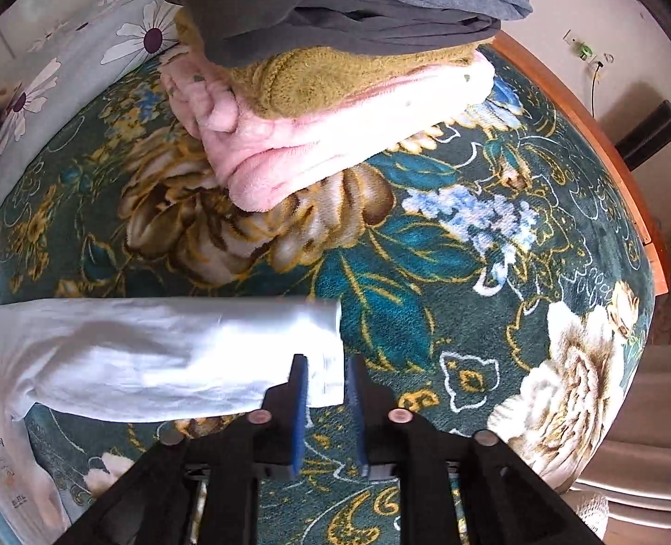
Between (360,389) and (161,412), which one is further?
(161,412)

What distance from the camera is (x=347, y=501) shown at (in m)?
0.15

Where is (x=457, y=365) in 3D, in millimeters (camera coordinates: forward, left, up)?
(184, -87, -65)

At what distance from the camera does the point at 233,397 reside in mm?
156

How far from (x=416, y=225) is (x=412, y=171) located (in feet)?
0.17

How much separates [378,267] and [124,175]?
26.6 centimetres

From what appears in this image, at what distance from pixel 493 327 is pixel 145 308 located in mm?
251

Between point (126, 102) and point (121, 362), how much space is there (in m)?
0.33

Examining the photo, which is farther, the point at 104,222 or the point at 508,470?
the point at 104,222

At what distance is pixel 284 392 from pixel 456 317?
0.481ft

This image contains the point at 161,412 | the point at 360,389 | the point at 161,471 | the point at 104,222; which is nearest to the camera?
the point at 161,471

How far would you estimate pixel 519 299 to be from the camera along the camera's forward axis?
201mm

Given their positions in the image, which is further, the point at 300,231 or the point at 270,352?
the point at 300,231

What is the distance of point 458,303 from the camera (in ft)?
0.65

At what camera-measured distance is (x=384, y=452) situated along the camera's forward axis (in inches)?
2.63

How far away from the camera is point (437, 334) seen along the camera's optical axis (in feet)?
0.62

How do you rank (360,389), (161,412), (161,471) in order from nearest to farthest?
(161,471), (360,389), (161,412)

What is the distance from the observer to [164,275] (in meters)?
0.20

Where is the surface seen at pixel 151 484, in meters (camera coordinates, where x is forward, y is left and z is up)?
(0.044, 0.045, -0.051)

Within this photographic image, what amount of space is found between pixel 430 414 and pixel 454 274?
0.10 meters

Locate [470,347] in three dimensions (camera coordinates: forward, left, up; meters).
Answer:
(0.188, -0.099, -0.053)

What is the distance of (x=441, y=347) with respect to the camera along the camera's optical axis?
0.19 meters

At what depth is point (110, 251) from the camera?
20.1 cm
